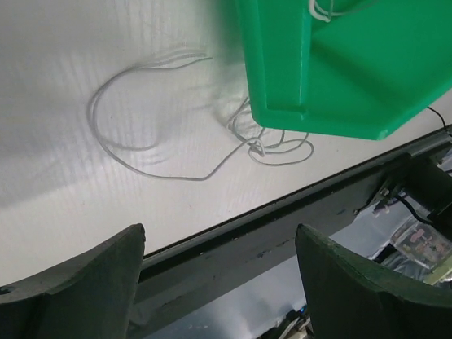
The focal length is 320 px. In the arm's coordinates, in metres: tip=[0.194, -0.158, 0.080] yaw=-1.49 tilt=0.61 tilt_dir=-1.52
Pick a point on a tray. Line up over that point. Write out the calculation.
Tray: at (351, 59)
Where the gripper would land: (152, 146)
Gap right in the image ≈ 0.108 m
Gap up in the image ≈ 0.037 m
Image right, in the arm's axes = (cos(yaw), sin(yaw)) = (cos(-1.49), sin(-1.49)) = (0.081, -0.997)
Image up, in the arm's axes = (-sin(yaw), cos(yaw)) = (0.997, 0.081)
Move = gap right × image right + gap up × image up = 0.108 × (0.081, -0.997) + 0.037 × (0.997, 0.081) = (0.046, -0.105) m
Goal = tip + move = (0.194, -0.158) + (0.046, -0.105) = (0.240, -0.263) m
Distance to move = √(0.046² + (-0.105)²) = 0.115 m
Lined up before moving (within 0.02 m)? 0.115 ≥ 0.02, so no
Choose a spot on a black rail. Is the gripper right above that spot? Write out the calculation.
Black rail: at (286, 222)
Where the gripper would land: (152, 146)
Gap right in the image ≈ 0.135 m
Gap up in the image ≈ -0.187 m
Image right, in the arm's axes = (cos(yaw), sin(yaw)) = (cos(-1.49), sin(-1.49)) = (0.081, -0.997)
Image up, in the arm's axes = (-sin(yaw), cos(yaw)) = (0.997, 0.081)
Move = gap right × image right + gap up × image up = 0.135 × (0.081, -0.997) + (-0.187) × (0.997, 0.081) = (-0.176, -0.150) m
Goal = tip + move = (0.194, -0.158) + (-0.176, -0.150) = (0.018, -0.308) m
Distance to move = √((-0.176)² + (-0.150)²) = 0.231 m
Lined up (within 0.02 m)? 0.231 ≥ 0.02, so no
